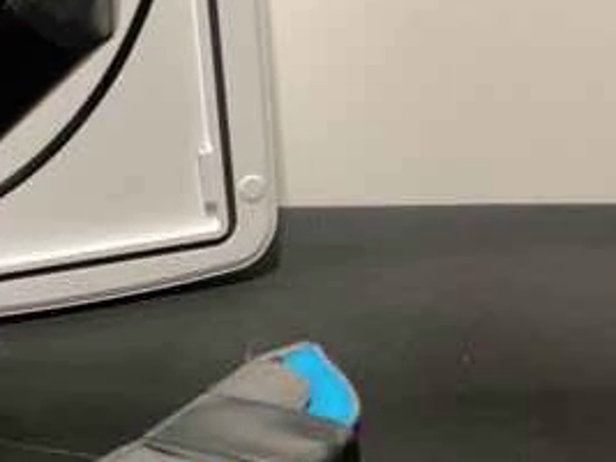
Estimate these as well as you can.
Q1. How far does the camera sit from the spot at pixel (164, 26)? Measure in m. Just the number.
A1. 0.605

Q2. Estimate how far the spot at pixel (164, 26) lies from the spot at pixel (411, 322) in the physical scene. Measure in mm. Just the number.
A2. 222

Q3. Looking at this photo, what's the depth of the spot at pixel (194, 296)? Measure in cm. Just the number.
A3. 63.6

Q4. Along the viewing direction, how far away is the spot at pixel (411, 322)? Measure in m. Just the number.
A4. 0.583

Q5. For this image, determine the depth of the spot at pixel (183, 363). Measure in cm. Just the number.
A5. 54.7

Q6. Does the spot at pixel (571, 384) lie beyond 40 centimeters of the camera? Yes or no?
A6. Yes.

